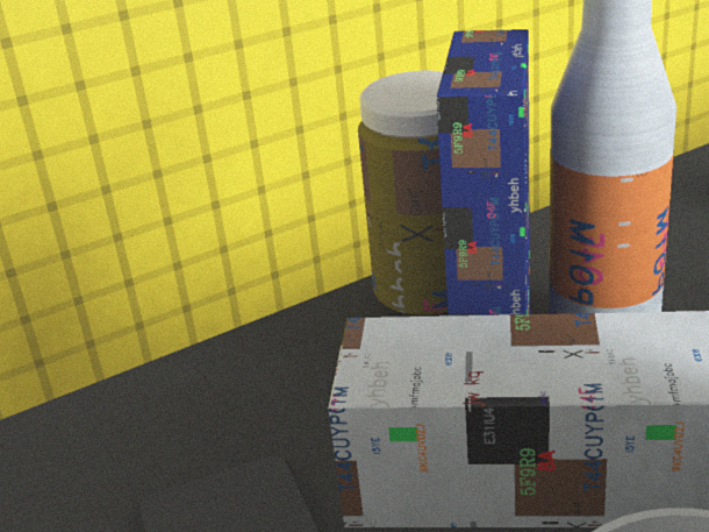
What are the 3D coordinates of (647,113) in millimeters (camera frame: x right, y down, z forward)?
(136, -70, 469)

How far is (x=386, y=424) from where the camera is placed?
427mm

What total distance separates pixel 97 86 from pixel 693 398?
1.902ft

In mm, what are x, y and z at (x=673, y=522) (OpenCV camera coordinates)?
(95, 76, 302)

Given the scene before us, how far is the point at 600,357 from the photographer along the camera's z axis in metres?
0.436

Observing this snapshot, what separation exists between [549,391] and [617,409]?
28mm

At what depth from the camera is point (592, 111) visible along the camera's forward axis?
1.549 ft

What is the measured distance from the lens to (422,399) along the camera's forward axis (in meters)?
0.424

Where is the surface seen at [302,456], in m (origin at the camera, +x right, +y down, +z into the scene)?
(-0.025, 0.094, 0.506)

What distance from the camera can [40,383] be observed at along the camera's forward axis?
914 mm

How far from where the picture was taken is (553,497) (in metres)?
0.439

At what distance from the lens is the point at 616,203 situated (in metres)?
0.489

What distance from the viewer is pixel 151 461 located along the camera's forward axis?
0.514 metres

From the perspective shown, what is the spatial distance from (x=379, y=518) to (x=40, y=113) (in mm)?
501

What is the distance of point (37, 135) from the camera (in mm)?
823
